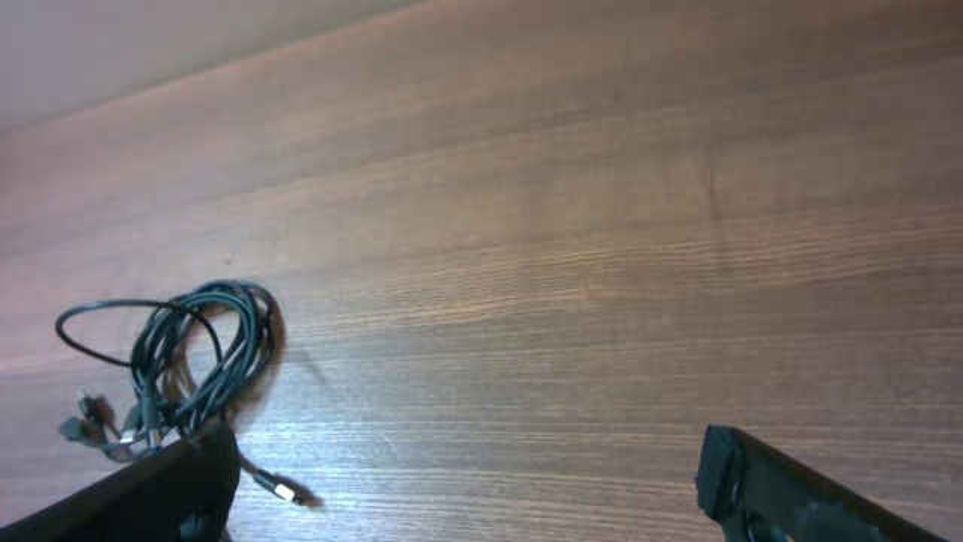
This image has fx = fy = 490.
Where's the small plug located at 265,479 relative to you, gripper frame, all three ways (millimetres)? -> Roughly 119 mm left, 148 mm down and 125 mm forward.
